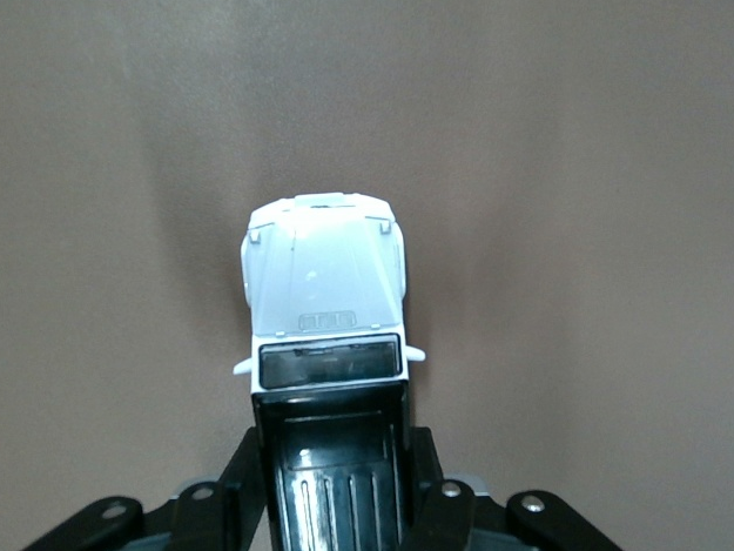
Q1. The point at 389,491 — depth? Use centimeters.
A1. 13.2

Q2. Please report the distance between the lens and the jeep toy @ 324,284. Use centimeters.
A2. 13.2

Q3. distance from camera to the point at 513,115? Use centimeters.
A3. 16.2

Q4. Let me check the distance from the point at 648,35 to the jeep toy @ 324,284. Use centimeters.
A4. 14.5

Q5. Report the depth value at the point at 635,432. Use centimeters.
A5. 18.9

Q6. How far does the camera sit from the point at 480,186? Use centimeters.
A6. 16.6

